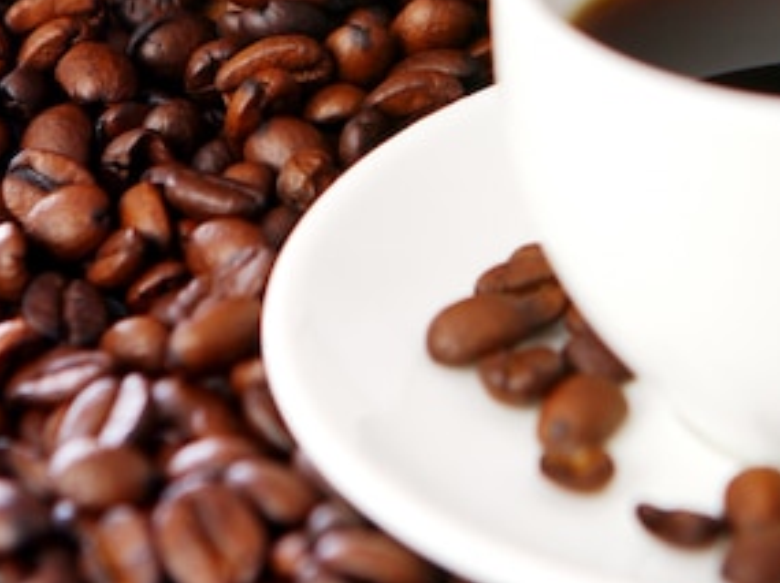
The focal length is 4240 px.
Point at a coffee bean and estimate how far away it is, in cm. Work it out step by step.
Pixel: (491, 324)
Opposite edges: (428, 346), (565, 296)
Size in the image = √((565 - 428)² + (346 - 296)²) = 146 px
Physical size ≈ 1.5 cm
Depth = focal length × physical size / size in the image = 4240 × 1.5 / 146 = 43.6 cm
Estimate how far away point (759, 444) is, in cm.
42.4
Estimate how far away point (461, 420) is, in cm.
43.2
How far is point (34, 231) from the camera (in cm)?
46.9
